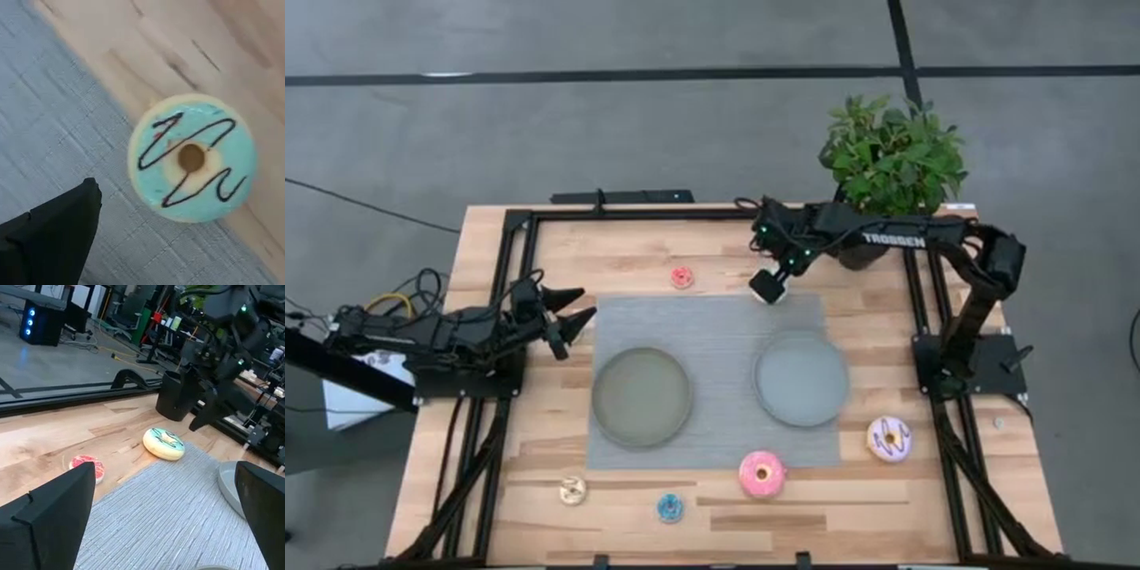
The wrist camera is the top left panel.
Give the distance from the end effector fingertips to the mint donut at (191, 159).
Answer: about 0.057 m
